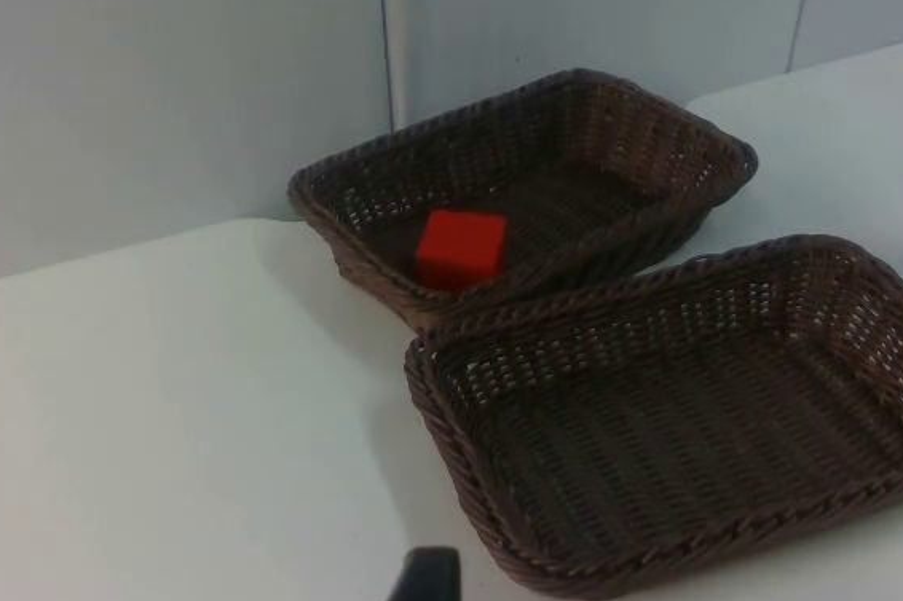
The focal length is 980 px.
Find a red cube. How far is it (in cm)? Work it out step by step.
Location: (458, 249)
Edges: (417, 247), (502, 255)
Size in the image = √((502 - 417)² + (255 - 247)²) = 85 px
Actual size ≈ 5.3 cm
Depth = focal length × actual size / size in the image = 980 × 5.3 / 85 = 61.1 cm
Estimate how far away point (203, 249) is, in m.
0.731
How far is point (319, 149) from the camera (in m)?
0.754
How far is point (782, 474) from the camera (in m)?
0.529
